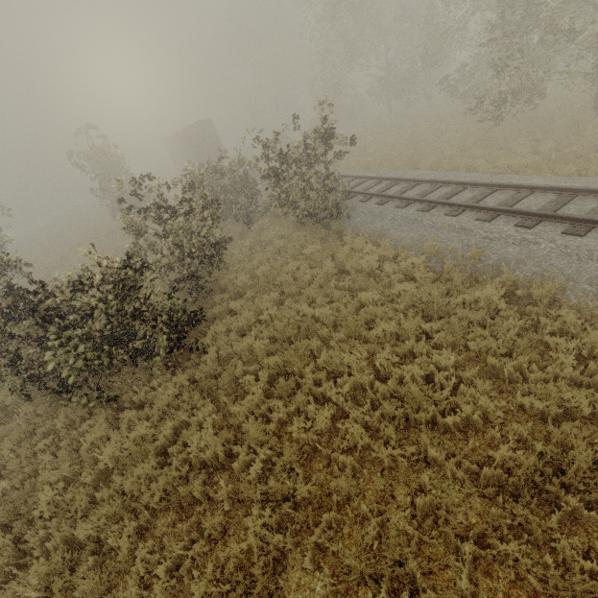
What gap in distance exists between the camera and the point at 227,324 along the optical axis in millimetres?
9011

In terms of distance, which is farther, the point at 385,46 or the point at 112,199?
the point at 385,46

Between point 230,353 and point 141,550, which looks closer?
point 141,550

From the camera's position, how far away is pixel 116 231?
80.2 feet

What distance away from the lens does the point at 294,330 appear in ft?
25.5

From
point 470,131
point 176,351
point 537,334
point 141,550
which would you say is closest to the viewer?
point 141,550

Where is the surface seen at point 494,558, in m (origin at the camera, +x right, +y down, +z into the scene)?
(2.33, 3.09, 3.62)

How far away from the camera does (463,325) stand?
6.48m

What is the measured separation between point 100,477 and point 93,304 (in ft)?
11.7

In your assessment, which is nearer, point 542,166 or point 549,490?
point 549,490

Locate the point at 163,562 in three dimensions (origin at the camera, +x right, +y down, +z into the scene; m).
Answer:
(-1.96, 3.81, 4.42)

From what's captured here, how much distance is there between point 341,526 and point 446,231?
7.88 m

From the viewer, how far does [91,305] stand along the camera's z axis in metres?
6.74

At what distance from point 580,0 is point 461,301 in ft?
43.0

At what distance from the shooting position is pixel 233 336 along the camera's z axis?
8437 millimetres

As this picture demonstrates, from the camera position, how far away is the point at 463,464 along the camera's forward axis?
4411 mm

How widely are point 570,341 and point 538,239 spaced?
2.98 m

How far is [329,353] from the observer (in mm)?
6686

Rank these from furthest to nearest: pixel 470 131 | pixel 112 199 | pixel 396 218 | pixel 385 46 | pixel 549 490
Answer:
pixel 385 46, pixel 112 199, pixel 470 131, pixel 396 218, pixel 549 490

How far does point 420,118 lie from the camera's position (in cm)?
2375
